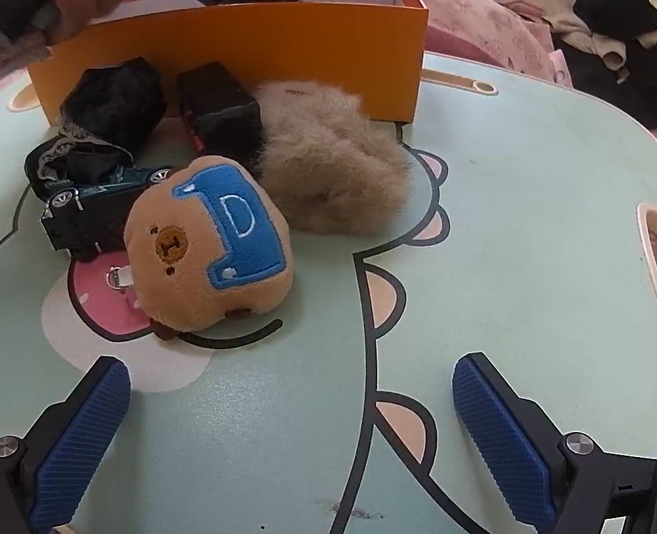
**Can you tell how far the dark green toy car @ column 94, row 209 is from the camera? Use centimetres.**
13.0

**Can you tell how far the furry tan pouch @ column 334, row 160 is from the camera? Use centimetres.**
13.2

**Can you tell how far the brown plush bear @ column 209, row 245 is from the camera? Use centimetres.**
11.0

**Can you tell how far the box @ column 252, row 54 is from the camera? Use centimetres.**
17.8

**Can you tell how far the table @ column 521, row 193 is from the camera? Use centimetres.**
18.6

**Can you tell how far the dark block @ column 219, row 114 is from the camera? Use centimetres.**
14.5

